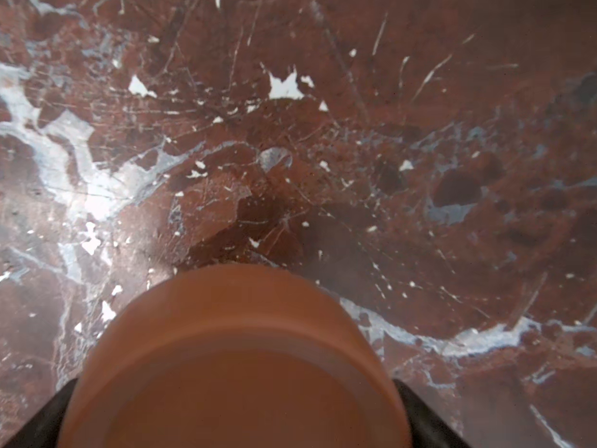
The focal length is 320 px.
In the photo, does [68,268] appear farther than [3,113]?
Yes

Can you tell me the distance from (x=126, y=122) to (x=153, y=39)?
0.027 meters

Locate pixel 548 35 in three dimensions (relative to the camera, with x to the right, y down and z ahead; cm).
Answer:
(7.9, -5.7, 12.2)

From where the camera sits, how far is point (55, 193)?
107mm

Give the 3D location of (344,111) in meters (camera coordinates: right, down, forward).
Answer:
(0.015, -0.037, 0.117)

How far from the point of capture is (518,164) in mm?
137

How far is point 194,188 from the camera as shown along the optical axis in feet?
0.382

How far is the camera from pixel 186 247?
12.4 cm

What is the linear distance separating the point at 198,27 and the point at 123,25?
0.025 metres

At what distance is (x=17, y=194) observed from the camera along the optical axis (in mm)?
104

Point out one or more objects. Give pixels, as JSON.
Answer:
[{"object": "round brown lid", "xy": [232, 392]}]

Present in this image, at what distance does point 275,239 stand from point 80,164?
0.078 m

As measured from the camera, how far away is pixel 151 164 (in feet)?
0.361

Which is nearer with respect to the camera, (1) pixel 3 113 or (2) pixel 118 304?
(1) pixel 3 113

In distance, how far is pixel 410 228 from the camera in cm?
13.9

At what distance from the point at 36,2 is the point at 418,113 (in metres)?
0.132

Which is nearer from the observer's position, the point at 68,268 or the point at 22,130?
the point at 22,130

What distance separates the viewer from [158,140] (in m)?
0.108
